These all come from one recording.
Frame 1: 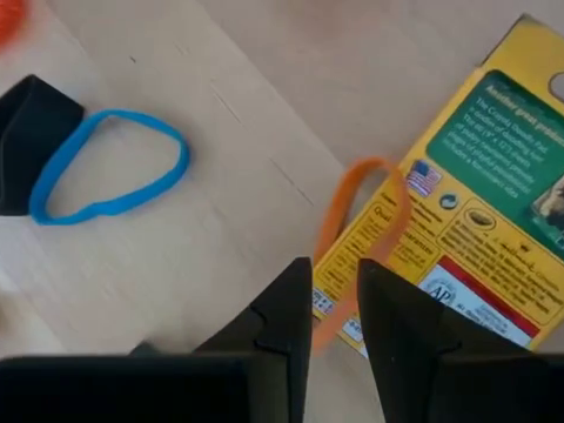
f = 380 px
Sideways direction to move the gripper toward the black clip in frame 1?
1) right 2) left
2)
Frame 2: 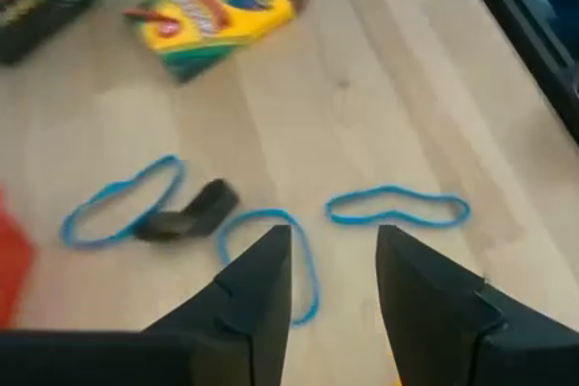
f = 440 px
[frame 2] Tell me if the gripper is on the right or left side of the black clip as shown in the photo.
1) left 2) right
2)
